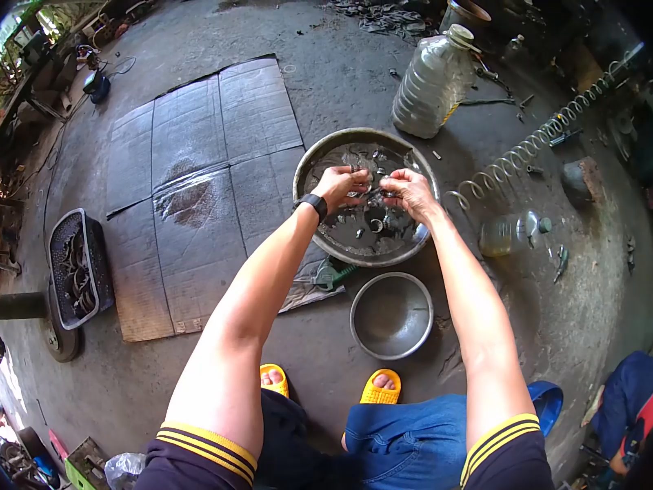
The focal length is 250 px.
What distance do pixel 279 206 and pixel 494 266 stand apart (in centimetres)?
61.7

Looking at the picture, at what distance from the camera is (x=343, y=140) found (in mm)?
555

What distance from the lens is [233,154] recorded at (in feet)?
1.958

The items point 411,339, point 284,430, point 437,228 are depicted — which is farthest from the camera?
point 411,339

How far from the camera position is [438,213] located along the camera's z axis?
38.1 cm

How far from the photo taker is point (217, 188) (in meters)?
0.579

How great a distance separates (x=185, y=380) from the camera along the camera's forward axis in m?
0.174

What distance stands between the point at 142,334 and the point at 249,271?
0.527 m

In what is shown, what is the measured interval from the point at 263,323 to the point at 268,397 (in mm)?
103

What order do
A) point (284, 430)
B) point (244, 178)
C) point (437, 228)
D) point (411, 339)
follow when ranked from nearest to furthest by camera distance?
point (284, 430) → point (437, 228) → point (411, 339) → point (244, 178)

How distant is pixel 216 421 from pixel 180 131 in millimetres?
744

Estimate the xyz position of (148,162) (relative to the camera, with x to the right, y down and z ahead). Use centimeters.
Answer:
(-53.4, -25.2, 58.5)

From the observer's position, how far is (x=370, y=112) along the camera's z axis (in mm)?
640

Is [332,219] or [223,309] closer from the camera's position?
[223,309]

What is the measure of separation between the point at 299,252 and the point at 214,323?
0.503 ft

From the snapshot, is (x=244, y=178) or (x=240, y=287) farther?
(x=244, y=178)

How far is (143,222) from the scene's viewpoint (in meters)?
0.563

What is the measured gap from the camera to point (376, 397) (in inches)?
20.10

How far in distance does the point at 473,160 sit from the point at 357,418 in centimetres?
75.2

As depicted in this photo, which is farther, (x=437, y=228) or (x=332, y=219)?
(x=332, y=219)

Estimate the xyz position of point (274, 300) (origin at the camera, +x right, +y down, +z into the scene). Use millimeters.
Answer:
(-58, 62, 272)

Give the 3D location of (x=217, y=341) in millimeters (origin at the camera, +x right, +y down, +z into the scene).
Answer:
(-100, 90, 204)

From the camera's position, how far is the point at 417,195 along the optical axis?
408 millimetres
